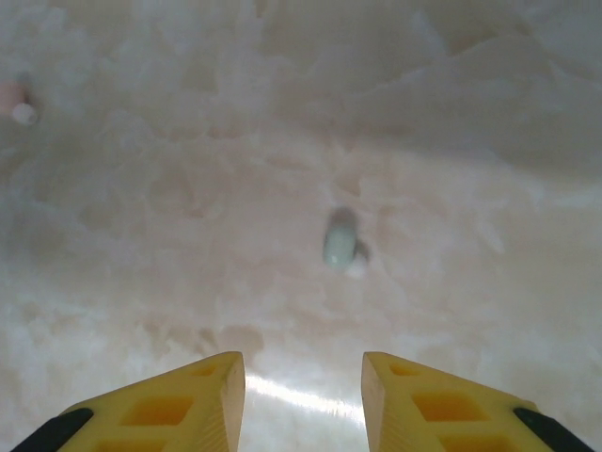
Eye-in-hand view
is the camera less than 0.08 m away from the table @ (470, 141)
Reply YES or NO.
NO
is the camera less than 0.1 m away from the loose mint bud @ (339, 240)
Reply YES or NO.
NO
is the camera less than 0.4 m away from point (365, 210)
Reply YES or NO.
YES
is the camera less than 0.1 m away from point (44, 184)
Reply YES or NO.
NO
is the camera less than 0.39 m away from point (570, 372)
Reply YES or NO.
YES
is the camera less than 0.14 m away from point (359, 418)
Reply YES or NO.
NO
